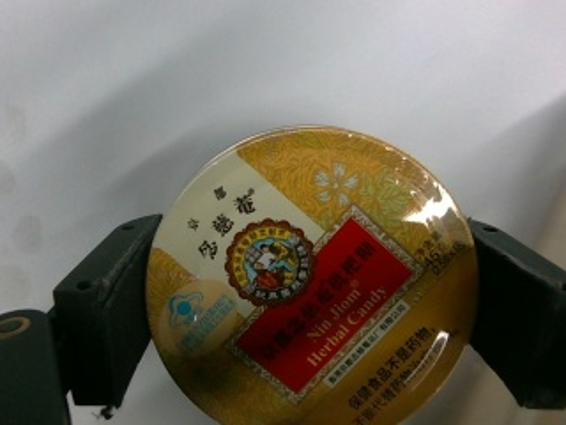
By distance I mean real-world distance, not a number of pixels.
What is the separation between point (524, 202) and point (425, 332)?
0.063 metres

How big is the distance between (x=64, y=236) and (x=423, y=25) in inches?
4.68

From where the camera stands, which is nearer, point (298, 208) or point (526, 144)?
point (298, 208)

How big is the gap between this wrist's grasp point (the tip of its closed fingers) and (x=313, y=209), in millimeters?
42

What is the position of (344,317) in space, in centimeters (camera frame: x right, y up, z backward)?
(1.2, -2.1, -7.6)

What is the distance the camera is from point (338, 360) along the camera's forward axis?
3.02 inches

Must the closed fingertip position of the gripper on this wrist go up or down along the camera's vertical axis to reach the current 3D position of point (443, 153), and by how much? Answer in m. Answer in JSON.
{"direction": "up", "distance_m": 0.025}

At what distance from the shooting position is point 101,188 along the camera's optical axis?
0.357 ft

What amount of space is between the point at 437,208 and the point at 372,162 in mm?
16

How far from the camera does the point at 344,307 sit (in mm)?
75

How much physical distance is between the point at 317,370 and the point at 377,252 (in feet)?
0.087

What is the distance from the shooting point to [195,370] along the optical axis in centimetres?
7.6

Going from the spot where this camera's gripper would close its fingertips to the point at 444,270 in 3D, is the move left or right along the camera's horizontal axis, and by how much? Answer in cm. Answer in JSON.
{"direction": "right", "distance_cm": 2.6}

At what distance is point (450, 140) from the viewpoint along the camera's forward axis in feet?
0.367

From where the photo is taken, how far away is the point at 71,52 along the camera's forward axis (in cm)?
10.4

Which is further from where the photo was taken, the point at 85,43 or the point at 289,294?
the point at 85,43

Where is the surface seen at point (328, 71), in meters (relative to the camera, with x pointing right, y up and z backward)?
(0.013, 0.039, -0.108)

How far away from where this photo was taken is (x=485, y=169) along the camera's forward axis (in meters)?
0.113

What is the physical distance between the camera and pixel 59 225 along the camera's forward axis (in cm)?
11.0

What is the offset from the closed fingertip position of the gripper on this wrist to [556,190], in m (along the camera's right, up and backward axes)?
(0.075, 0.014, -0.002)

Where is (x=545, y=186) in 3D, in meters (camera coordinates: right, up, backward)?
(0.077, 0.008, -0.115)

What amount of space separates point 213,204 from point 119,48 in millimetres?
63

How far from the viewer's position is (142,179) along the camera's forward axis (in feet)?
0.360

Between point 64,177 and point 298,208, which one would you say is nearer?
point 298,208
